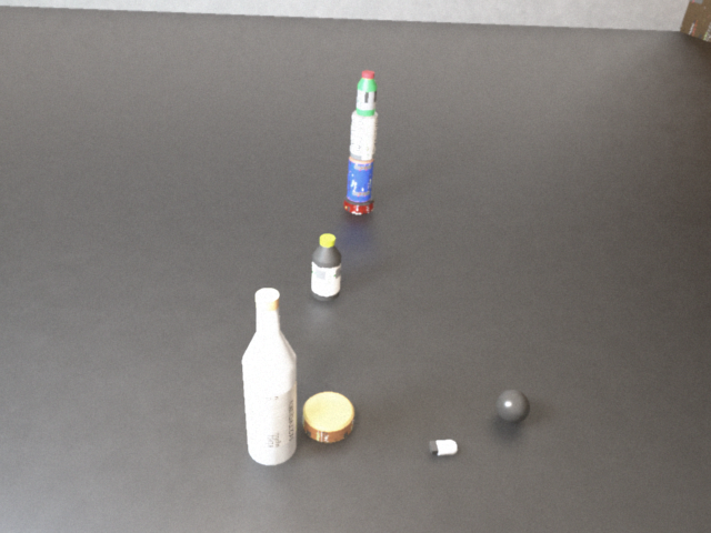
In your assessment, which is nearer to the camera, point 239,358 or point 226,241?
point 239,358

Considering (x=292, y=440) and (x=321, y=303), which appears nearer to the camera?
(x=292, y=440)

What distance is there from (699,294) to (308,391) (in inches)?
38.45

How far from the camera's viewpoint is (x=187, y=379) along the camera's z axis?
1.04m

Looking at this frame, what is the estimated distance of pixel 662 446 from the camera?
96.7 cm

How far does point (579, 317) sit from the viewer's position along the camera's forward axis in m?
1.26

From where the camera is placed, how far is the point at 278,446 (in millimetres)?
873

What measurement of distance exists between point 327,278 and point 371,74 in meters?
0.55

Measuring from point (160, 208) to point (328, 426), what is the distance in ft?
3.01

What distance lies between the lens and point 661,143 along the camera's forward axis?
2238 mm

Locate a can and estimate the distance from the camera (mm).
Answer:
(328, 416), 935 mm

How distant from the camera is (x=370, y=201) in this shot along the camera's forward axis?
1598 mm

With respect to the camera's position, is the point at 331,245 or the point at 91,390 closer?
the point at 91,390

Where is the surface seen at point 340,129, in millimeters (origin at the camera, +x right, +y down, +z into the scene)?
(-57, -521, 2171)

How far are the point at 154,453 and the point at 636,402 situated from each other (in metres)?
0.85

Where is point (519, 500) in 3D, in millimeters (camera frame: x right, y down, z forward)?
(248, 354, 865)

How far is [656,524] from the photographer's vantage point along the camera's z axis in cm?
84.3

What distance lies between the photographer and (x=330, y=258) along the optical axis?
1203 millimetres

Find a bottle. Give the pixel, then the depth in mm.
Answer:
[270, 386], 801 mm
